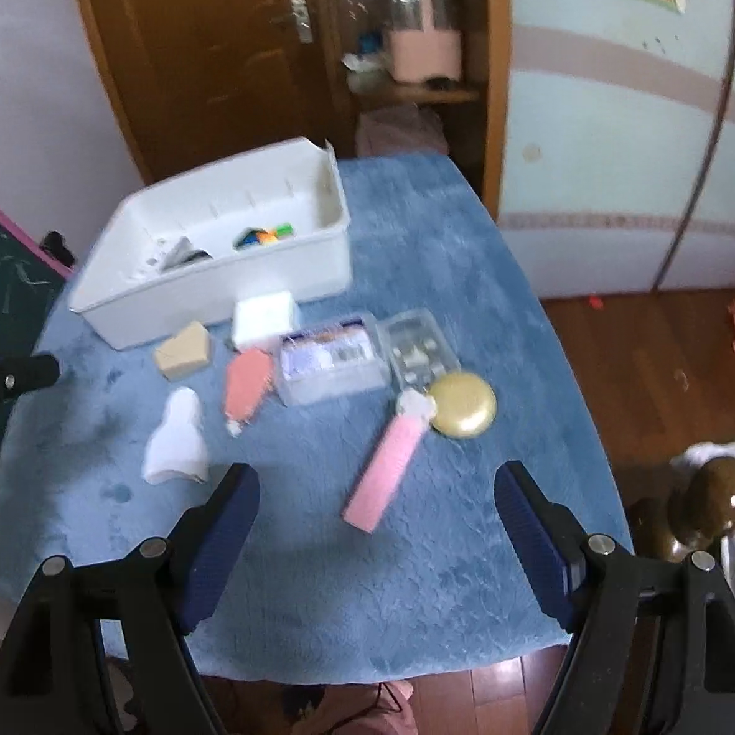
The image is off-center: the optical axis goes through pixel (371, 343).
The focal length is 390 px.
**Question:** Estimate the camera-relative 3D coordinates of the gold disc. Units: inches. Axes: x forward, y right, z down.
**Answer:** (10.6, 2.4, 1.2)

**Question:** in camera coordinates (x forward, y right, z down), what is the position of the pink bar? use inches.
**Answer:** (9.7, 0.3, 2.7)

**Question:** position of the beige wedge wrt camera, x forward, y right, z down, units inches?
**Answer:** (12.8, -7.1, -0.5)

